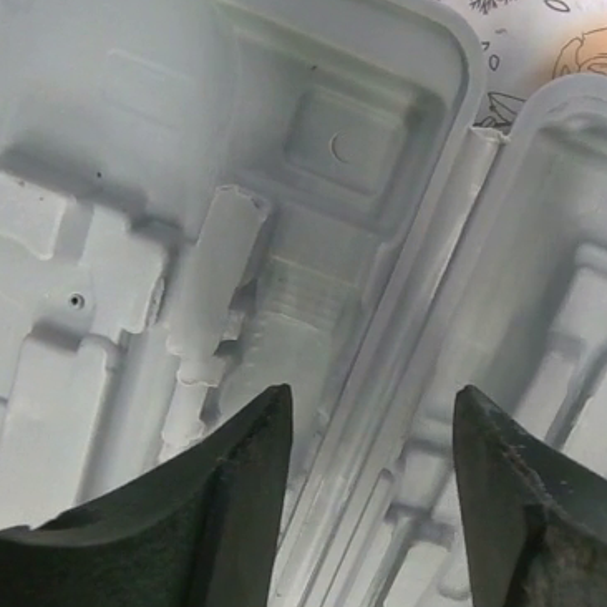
Prompt: How far sideways must you move the gripper to be aligned with the case at <178, 173>? [inches]
Response: I'd say 1.8 inches to the left.

Prompt: How much reach is still needed along the approach axis to get level with the case at <178, 173>? [inches]
Response: 1.7 inches along the approach axis.

